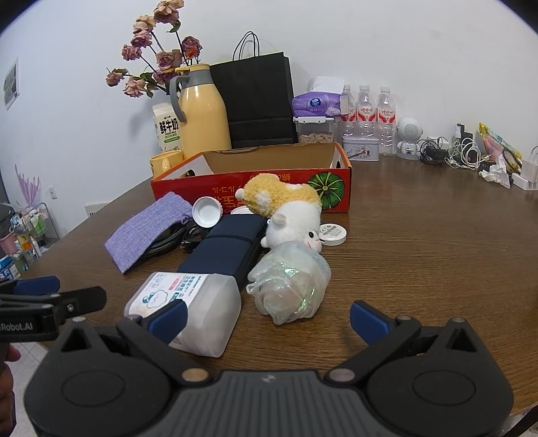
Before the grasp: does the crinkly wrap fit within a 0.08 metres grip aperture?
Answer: yes
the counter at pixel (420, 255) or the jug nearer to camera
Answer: the counter
